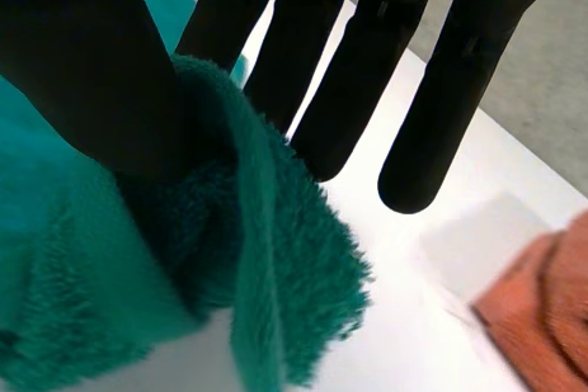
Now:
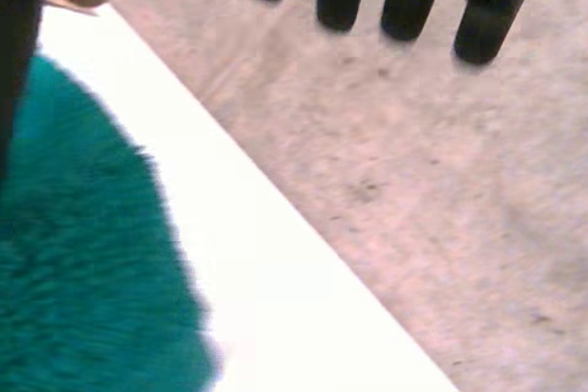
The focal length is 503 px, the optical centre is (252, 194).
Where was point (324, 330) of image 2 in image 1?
[397, 93]
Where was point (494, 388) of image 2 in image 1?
[561, 140]
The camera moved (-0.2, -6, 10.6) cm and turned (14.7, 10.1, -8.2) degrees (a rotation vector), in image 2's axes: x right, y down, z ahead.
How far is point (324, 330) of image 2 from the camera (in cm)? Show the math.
In image 1: (397, 93)
Lens distortion: small
Corrected for the turn = (397, 93) rotated by (-14.7, -10.1, 8.2) degrees = (306, 239)
Shift in y = 239 - 330 = -91 px
Pixels from centre = 239 - 194 = 45 px
Depth = (focal length × move down - pixels from centre × move ahead) / shift = (503 × (-6) - 45 × 10.6) / (-91) = (-3018 - 477) / (-91) = -3495 / (-91) = 38.4 cm
